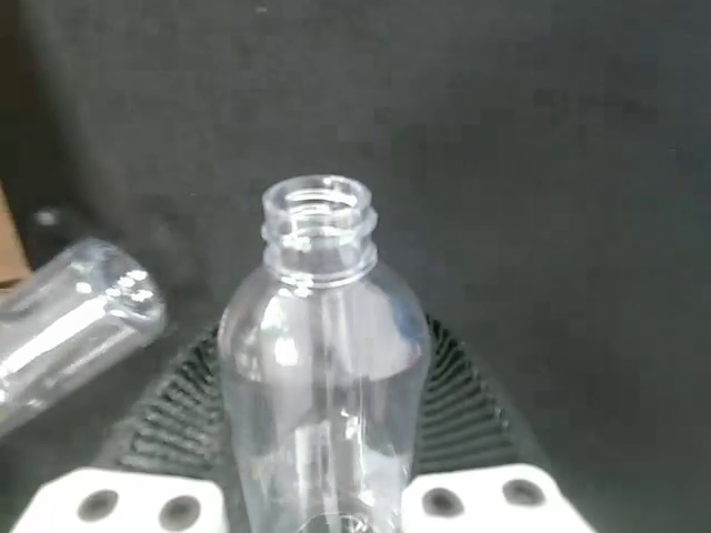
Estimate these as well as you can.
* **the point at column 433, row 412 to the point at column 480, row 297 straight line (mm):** 123
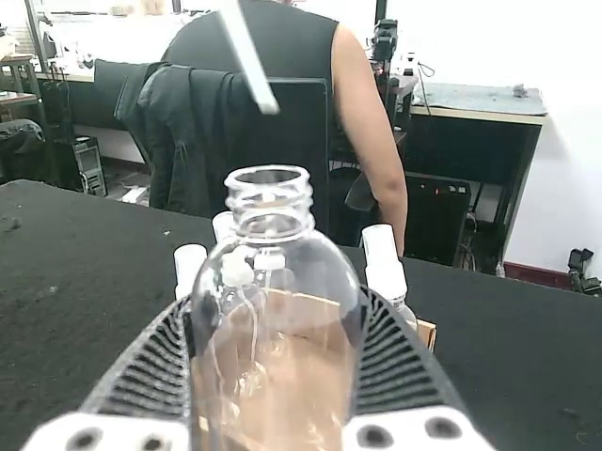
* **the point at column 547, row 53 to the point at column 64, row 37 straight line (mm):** 1987
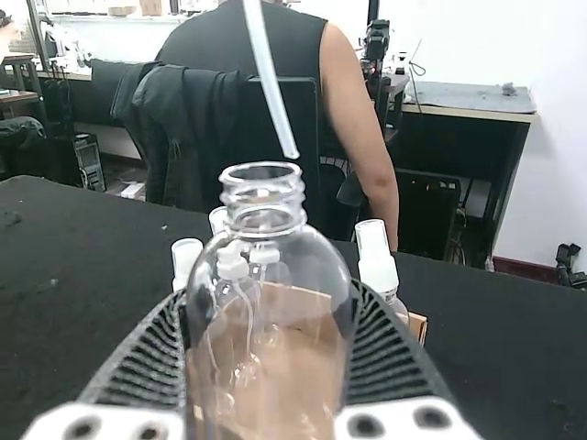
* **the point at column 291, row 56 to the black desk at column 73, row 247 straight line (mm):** 494
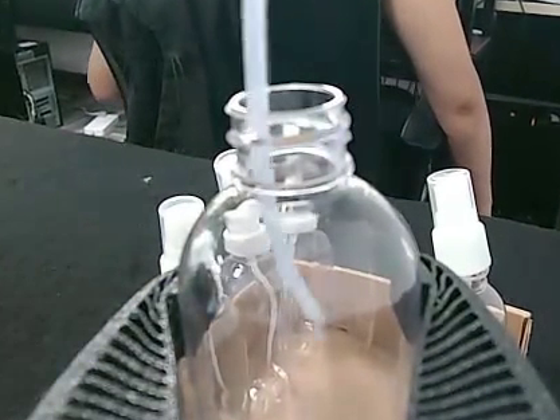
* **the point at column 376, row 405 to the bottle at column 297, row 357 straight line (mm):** 18
